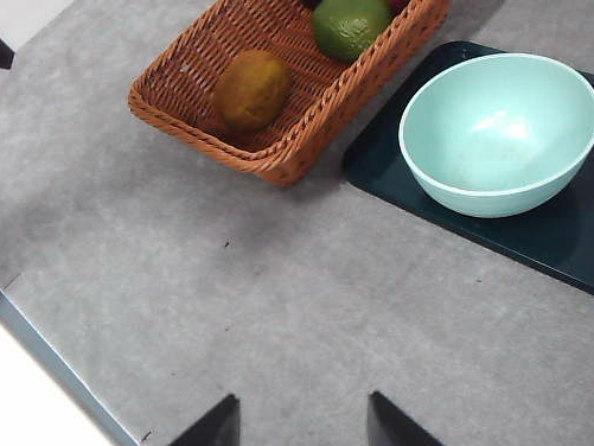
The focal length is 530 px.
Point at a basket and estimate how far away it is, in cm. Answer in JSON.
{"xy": [168, 97], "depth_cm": 49.2}
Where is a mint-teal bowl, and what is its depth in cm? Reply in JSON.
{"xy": [500, 129], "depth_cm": 38.8}
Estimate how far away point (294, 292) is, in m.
0.391
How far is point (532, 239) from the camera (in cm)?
35.3
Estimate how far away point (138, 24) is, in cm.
64.4
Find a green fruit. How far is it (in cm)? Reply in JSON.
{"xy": [345, 24], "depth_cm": 43.3}
